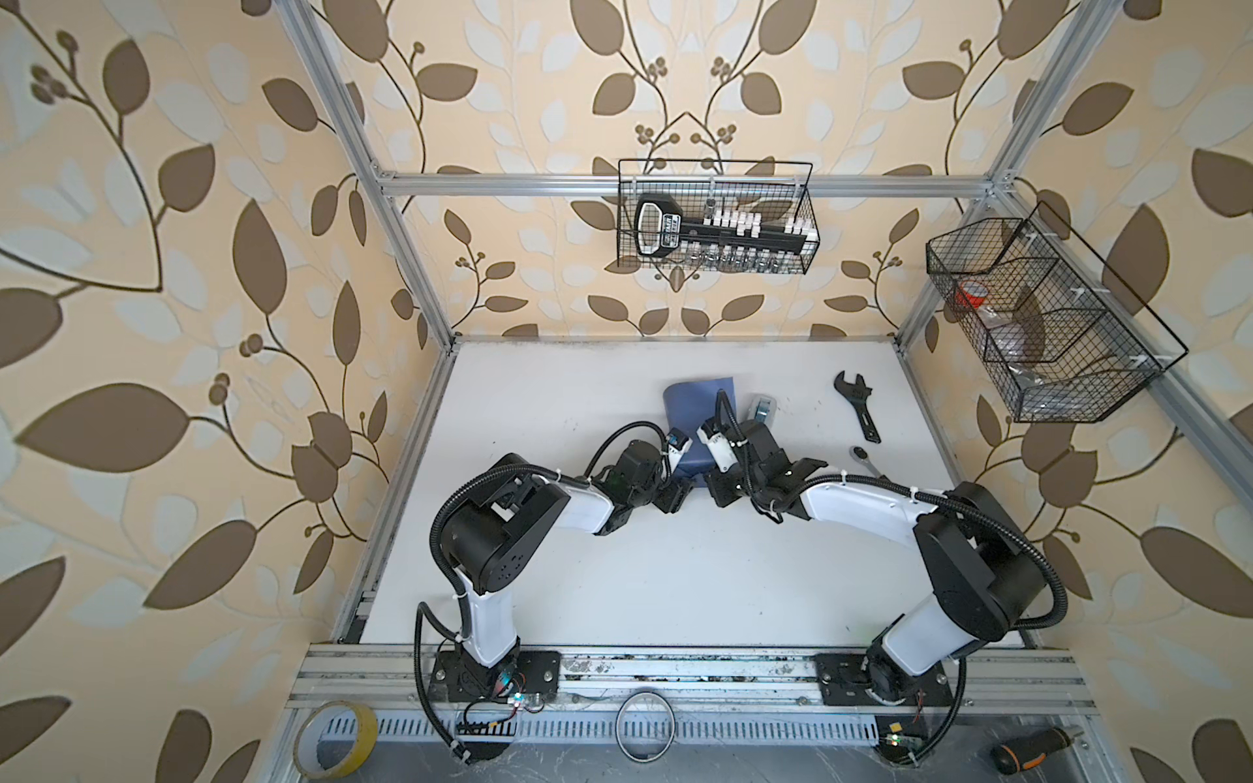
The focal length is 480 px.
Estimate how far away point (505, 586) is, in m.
0.52
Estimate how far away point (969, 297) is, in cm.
81.6
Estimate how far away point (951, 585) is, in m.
0.47
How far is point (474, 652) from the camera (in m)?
0.62
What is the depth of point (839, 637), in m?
0.80
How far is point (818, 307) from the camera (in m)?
1.19
